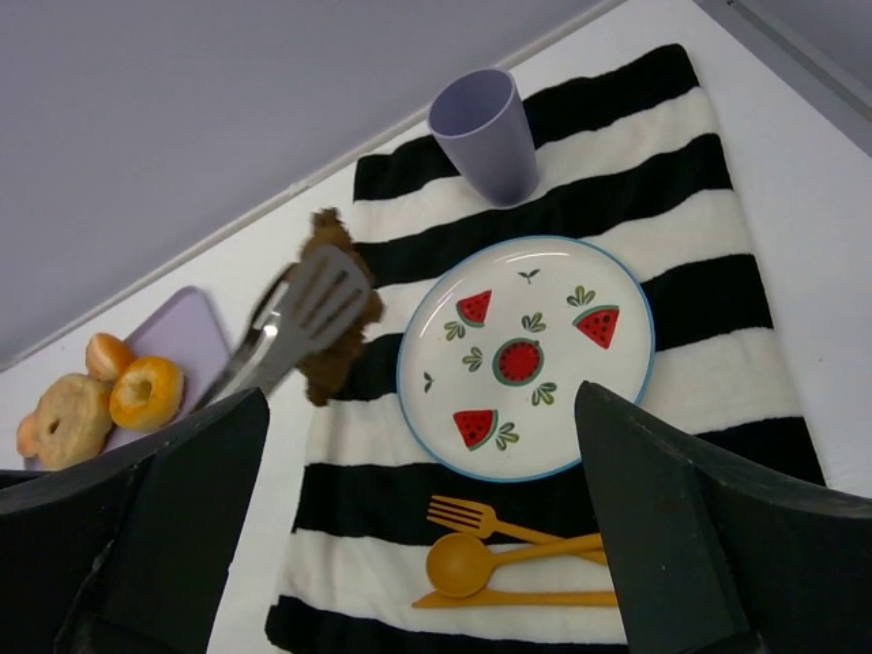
Moving the plate at x=542, y=314 toward the slotted tong blade: is that a move to the left or to the right in this view?

left

Relative to the purple cup, tell me if the slotted tong blade is right or left in the image.

left

Is the 14 cm finger gap too small to fit the purple cup?

no

In the picture, would the lavender tray at x=183, y=333 be moved right or left to get to the slotted tong blade?

right

